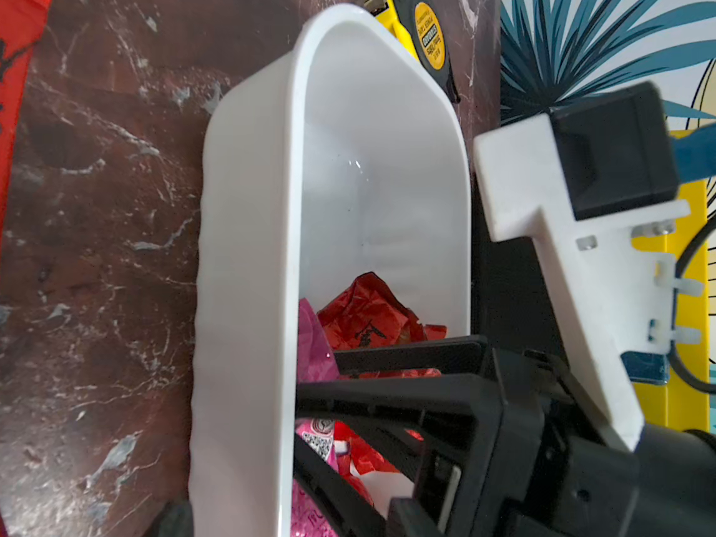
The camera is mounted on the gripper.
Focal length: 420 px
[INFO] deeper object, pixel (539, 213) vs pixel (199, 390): Pixel (199, 390).
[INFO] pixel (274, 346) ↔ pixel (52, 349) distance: 2.9 inches.
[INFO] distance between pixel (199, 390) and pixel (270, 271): 2.5 inches.
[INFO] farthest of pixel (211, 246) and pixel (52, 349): Pixel (211, 246).
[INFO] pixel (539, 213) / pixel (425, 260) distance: 5.4 inches.
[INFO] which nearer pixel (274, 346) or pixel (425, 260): Pixel (274, 346).
